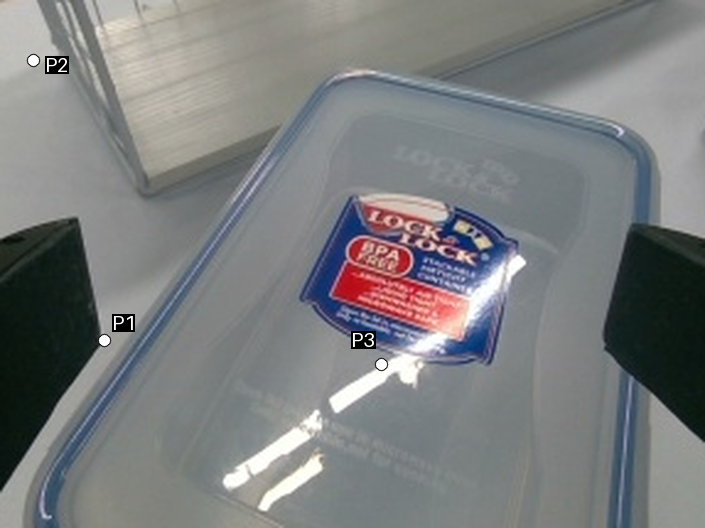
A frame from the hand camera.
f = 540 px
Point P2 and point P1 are 22.6 cm apart.
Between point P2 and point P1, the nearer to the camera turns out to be point P1.
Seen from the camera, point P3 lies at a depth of 13.7 cm.
